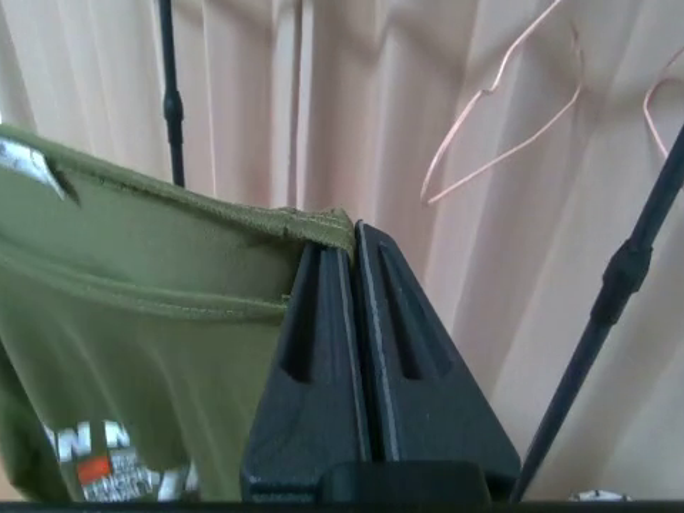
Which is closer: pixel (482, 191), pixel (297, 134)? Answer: pixel (482, 191)
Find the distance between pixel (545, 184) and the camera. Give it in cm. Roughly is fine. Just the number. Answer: 67
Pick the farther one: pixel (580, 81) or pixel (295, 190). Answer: pixel (295, 190)
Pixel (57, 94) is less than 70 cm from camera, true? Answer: No
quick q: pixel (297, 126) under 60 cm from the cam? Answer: No
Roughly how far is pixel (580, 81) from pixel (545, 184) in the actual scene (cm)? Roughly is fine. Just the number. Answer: 14
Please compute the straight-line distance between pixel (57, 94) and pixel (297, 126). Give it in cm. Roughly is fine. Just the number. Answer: 76
